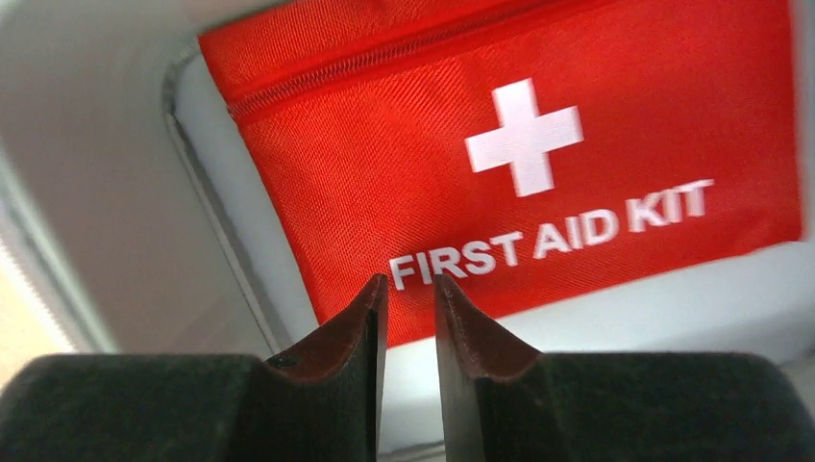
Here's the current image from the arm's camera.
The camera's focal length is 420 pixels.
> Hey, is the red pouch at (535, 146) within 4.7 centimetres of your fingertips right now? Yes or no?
no
